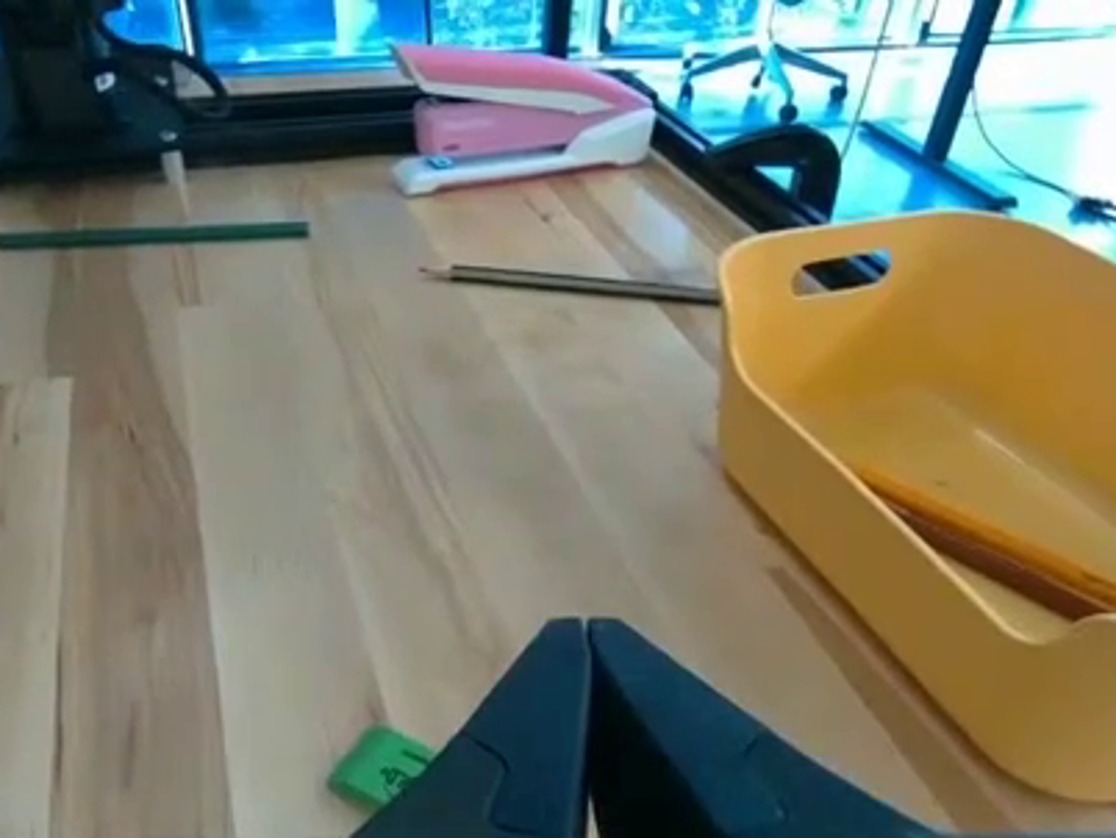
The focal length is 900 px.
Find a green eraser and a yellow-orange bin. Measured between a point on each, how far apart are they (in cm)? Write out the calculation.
Green eraser: pixel (387, 764), depth ≈ 23.7 cm
Yellow-orange bin: pixel (1047, 528), depth ≈ 32.8 cm
Offset in the image plane ≈ 23.8 cm
Depth offset = 32.8 − 23.7 = 9.1 cm
Distance = √(offset in the image plane² + depth offset²) = √(23.8² + 9.1²) = 25.5 cm
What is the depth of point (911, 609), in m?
0.26
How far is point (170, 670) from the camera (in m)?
0.26
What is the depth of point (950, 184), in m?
2.94
